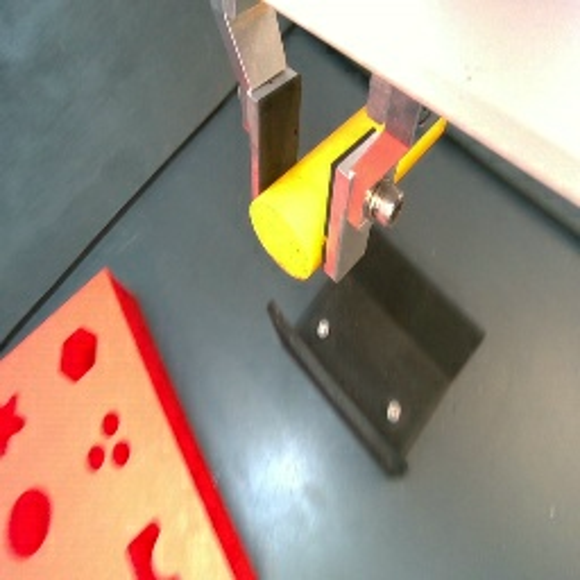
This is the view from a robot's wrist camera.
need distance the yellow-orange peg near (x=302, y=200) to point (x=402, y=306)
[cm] The distance is about 18.0 cm.
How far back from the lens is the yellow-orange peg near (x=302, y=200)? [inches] Roughly 5.7 in.
